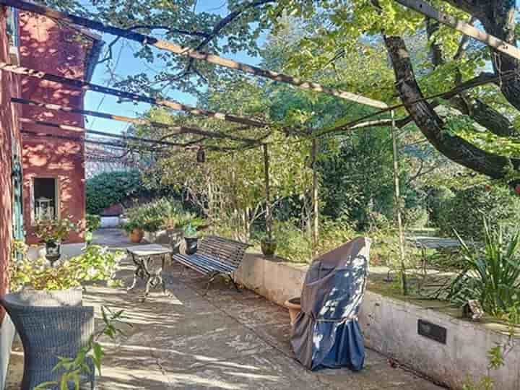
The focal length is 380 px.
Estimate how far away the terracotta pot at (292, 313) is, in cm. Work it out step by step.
Endpoints: (287, 300), (293, 325)
Actual size ≈ 28.7 cm
Size in pixels = √((293 - 287)² + (325 - 300)²) = 26 px
Depth = focal length × actual size / size in pixels = 380 × 28.7 / 26 = 419.5 cm
